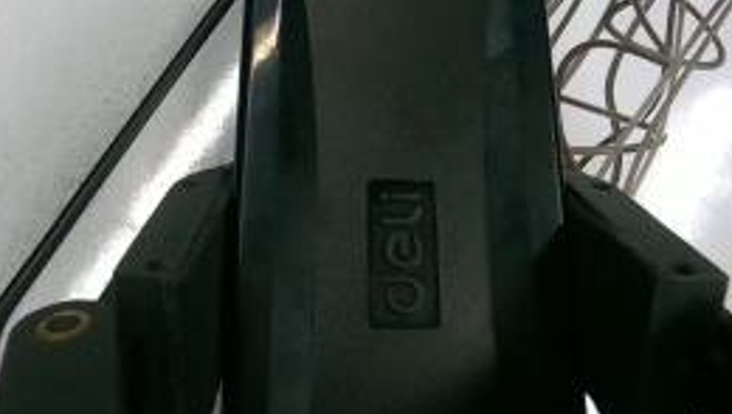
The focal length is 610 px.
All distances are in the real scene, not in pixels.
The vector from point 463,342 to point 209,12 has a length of 8.9 cm.
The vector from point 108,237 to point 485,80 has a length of 7.6 cm.
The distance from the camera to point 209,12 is 12.7 cm.
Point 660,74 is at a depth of 13.1 cm.
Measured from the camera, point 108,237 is 11.5 cm away.
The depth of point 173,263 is 6.6 cm.
